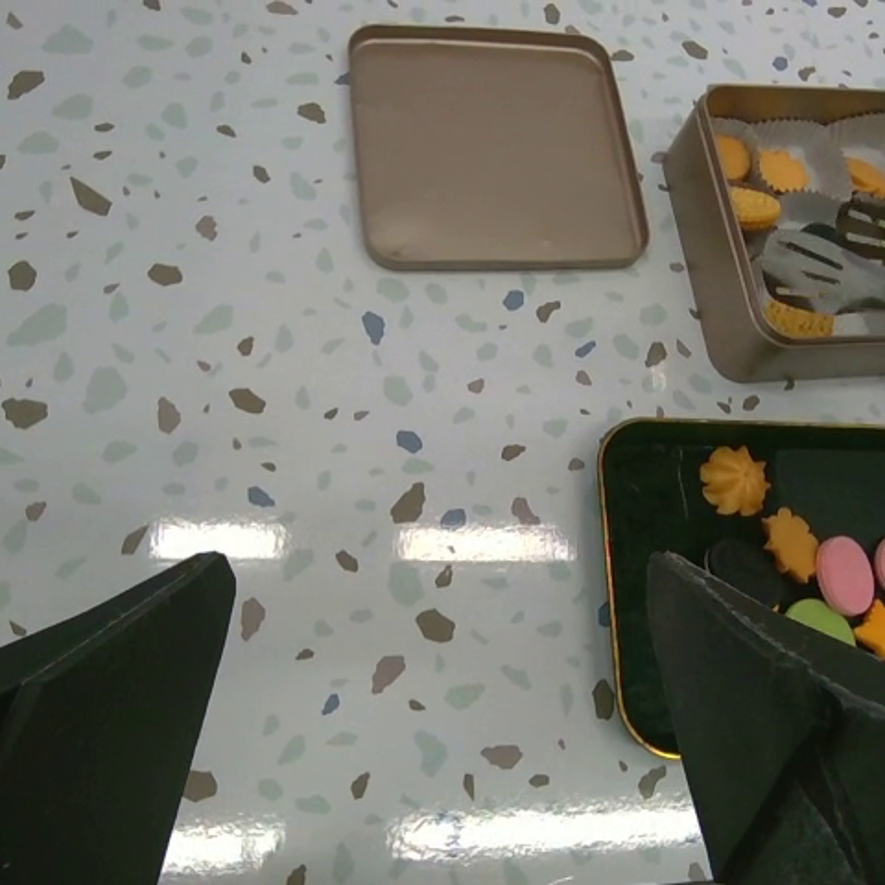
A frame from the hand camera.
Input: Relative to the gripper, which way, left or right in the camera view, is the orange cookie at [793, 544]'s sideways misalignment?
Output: right
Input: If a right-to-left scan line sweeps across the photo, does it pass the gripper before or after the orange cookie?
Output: after
